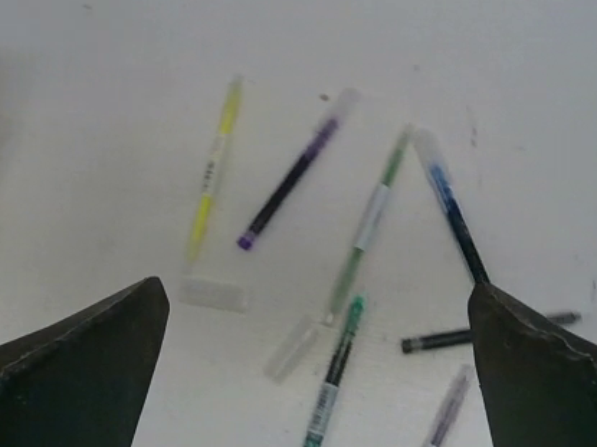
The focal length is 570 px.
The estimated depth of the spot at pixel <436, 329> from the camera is 353 millimeters.
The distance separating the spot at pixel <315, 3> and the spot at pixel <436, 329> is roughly 272 millimeters.
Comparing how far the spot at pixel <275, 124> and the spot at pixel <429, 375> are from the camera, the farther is the spot at pixel <275, 124>.
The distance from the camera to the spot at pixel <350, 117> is 412 millimeters.
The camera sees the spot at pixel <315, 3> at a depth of 451 millimeters.
